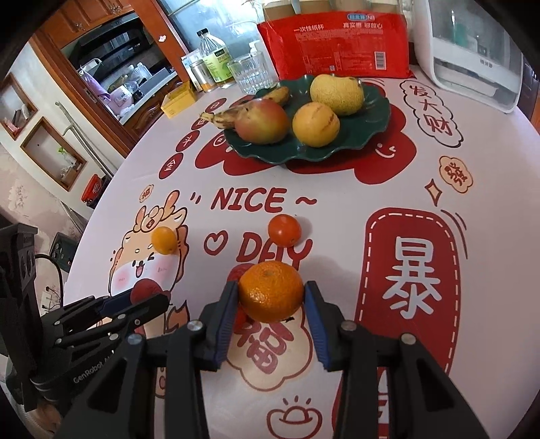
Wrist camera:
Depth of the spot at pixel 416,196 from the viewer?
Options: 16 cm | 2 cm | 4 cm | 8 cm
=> 16 cm
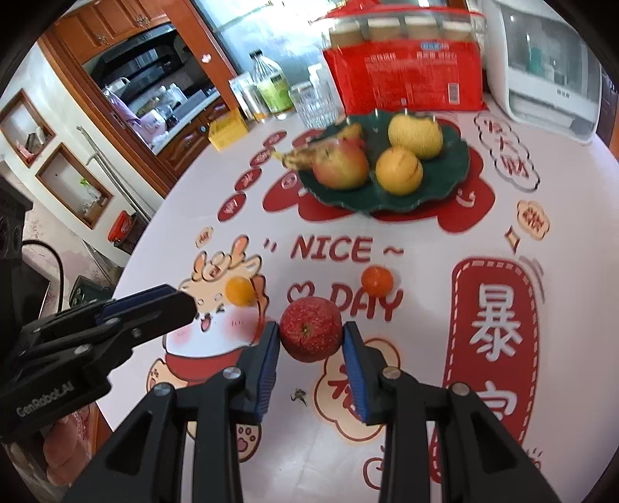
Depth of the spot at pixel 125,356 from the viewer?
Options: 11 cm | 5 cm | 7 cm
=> 7 cm
